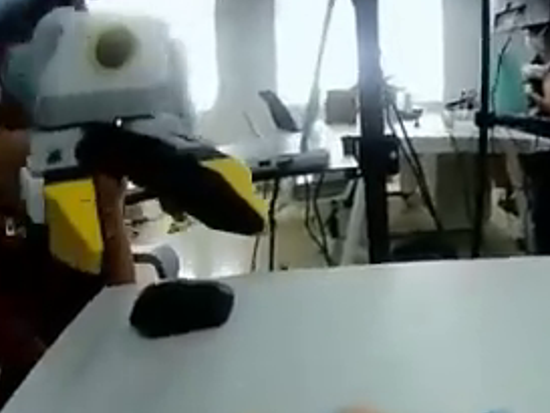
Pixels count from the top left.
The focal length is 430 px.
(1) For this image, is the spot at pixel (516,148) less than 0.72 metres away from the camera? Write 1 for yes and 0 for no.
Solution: 0
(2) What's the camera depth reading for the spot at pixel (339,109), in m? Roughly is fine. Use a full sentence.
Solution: The depth of the spot at pixel (339,109) is 3.1 metres.
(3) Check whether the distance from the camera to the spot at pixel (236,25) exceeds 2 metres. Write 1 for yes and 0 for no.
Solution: 1
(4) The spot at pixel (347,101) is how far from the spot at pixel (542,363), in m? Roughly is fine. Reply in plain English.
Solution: Straight-line distance, the spot at pixel (542,363) to the spot at pixel (347,101): 3.0 metres.
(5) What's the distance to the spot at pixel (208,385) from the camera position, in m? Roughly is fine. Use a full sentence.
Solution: The z-distance from the camera to the spot at pixel (208,385) is 0.3 metres.
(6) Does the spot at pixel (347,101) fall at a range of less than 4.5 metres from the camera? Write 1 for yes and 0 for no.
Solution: 1
